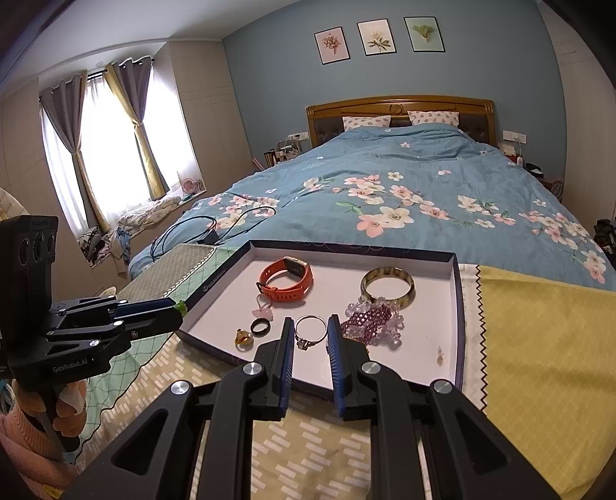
(1) how far is it the dark blue tray at (x=459, y=308) to the orange watch at (x=287, y=279)
In metres, please. Digits only.
Solution: 0.213
(2) Work out which of the pink charm at (x=263, y=312) and pixel (x=293, y=272) is closer to the camera.
Solution: pink charm at (x=263, y=312)
(3) For the log: distance between pixel (x=439, y=87) and pixel (x=394, y=75), in metres? Digits only.
Solution: 0.416
(4) For this image, is the camera closer to the dark blue tray at (x=459, y=308) or not, when compared with the orange watch at (x=287, y=279)? (Y/N)
Solution: Y
(5) What distance is pixel (x=394, y=75) from the camera at, in metres? Digits only.
Solution: 1.499
(6) Any idea how far the pink charm at (x=263, y=312) is from pixel (x=247, y=317), in metres? Digits only.
Solution: 0.027
